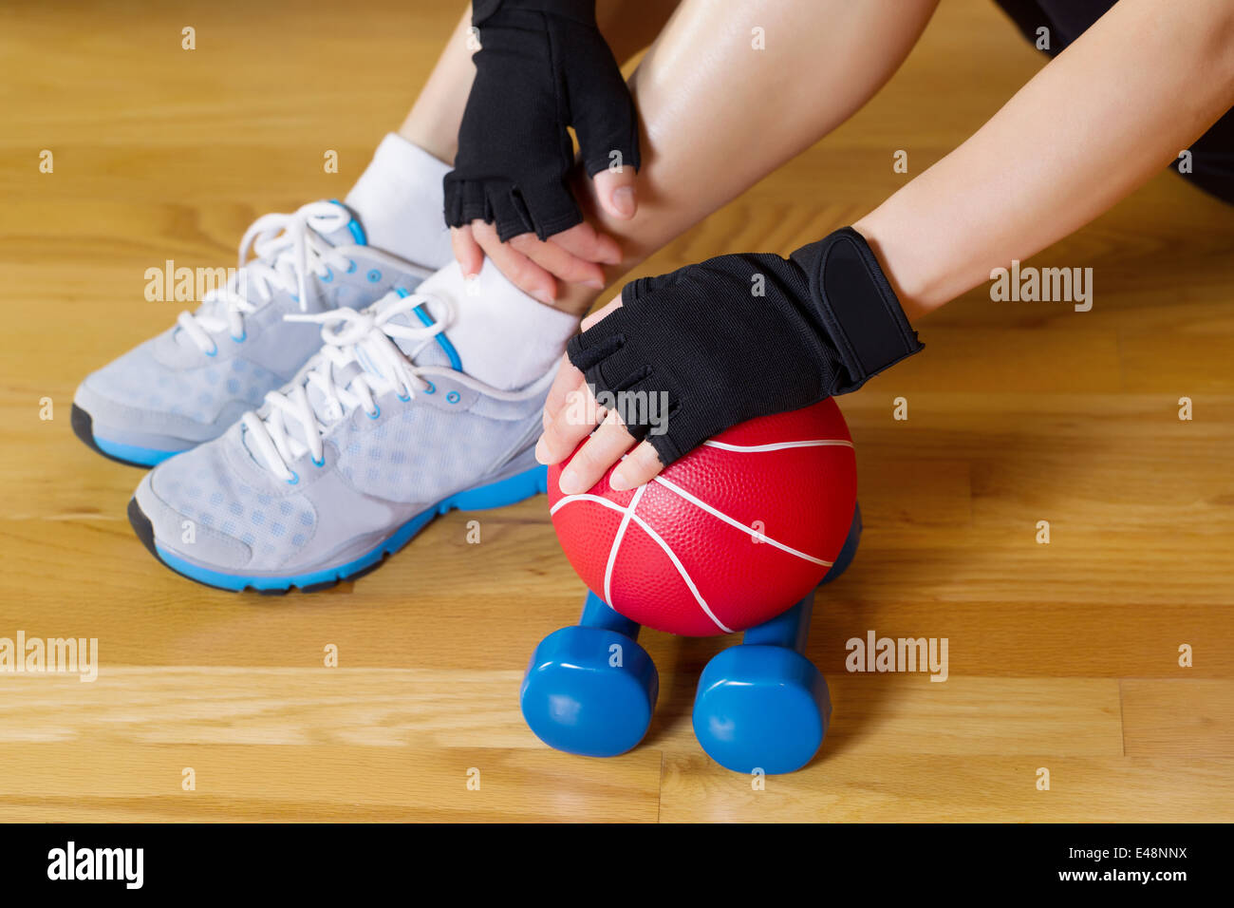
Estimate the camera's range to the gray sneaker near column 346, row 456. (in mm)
Its depth is about 900mm.
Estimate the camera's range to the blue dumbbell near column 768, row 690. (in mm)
Its depth is about 773mm.
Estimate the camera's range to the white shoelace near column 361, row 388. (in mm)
Its depth is about 894mm.
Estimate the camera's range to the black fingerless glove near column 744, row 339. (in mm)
Its depth is about 765mm.
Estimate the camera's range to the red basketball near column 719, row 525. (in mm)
Its depth is about 772mm.
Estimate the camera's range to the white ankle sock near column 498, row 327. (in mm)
Its depth is about 884mm.
